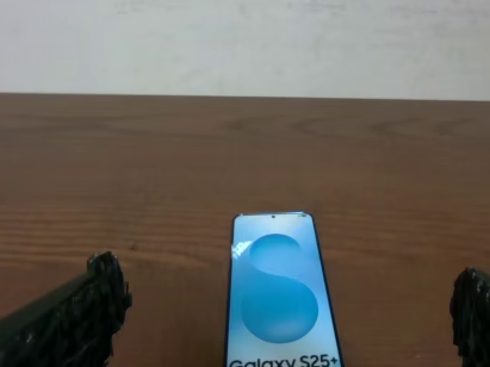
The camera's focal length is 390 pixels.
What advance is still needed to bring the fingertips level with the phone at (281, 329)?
4.3 in
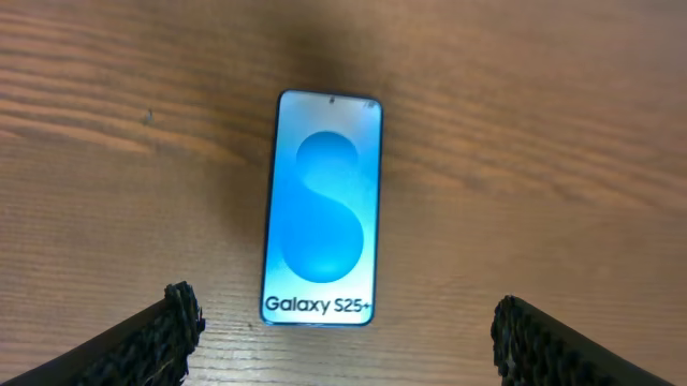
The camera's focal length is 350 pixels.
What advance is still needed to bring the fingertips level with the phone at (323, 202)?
5.4 in
